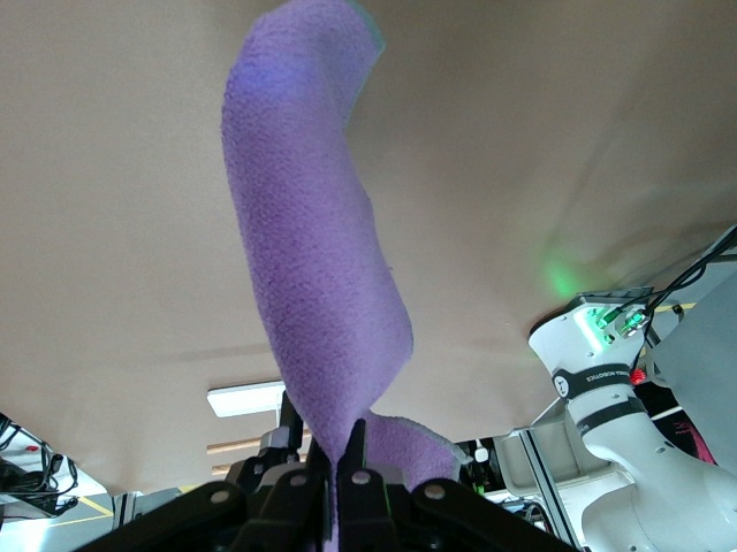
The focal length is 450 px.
Query: Is the distance from the camera to the spot at pixel (425, 175) greater than the distance to the towel near (312, 265)? Return a boolean.
Result: true
Query: Is the distance from the camera to the spot at pixel (443, 298) greater than the distance to the spot at pixel (415, 188)? Return a boolean.
Result: true
Query: Is the distance from the camera to the spot at pixel (579, 267) greater than the distance to the spot at pixel (99, 67)? Return a boolean.
Result: true
Query: Is the distance from the camera to the spot at pixel (603, 61) greater than the distance to the spot at pixel (501, 284)? Return a boolean.
Result: false
Query: How far is it from the spot at pixel (415, 188) over to the towel near (312, 265)? Use centimeters. No need to be exact. Just the number.
Result: 39
